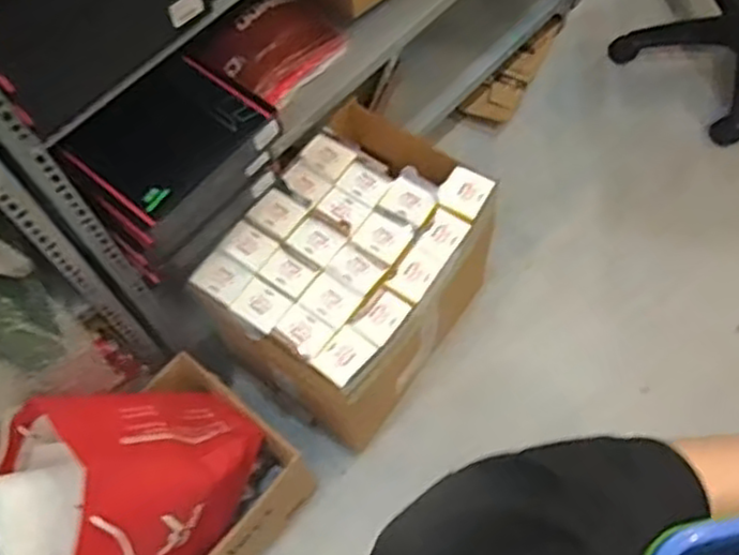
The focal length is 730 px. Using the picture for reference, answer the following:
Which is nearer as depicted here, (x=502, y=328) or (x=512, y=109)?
(x=502, y=328)

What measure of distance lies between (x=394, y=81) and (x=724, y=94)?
73.9 cm

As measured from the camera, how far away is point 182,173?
36.79 inches

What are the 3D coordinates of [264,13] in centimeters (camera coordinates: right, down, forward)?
(-16.7, -41.7, 115.8)

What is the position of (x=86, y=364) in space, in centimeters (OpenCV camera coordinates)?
(-38.6, 11.9, 99.9)

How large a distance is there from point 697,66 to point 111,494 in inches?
58.96

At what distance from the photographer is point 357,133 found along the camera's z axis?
1.262 metres

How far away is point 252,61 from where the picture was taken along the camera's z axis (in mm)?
1106

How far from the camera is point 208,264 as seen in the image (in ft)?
3.580

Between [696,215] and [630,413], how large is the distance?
0.532 metres

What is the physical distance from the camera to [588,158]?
163.2 cm

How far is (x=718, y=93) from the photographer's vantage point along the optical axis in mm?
1639

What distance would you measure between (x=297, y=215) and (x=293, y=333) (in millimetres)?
194

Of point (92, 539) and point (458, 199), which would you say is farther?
point (458, 199)

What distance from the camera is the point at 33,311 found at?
0.932 m

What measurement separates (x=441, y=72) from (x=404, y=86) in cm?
9.7

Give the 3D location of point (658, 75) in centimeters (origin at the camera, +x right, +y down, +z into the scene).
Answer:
(65.5, -45.8, 166.4)

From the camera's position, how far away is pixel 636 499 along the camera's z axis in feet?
1.143

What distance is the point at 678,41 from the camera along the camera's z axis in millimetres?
1660

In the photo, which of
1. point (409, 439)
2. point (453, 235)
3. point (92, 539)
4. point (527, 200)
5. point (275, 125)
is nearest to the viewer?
point (92, 539)

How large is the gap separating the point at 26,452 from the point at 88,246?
0.926 ft

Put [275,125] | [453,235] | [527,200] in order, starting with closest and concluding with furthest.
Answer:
[275,125] < [453,235] < [527,200]

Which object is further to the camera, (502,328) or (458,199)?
(502,328)
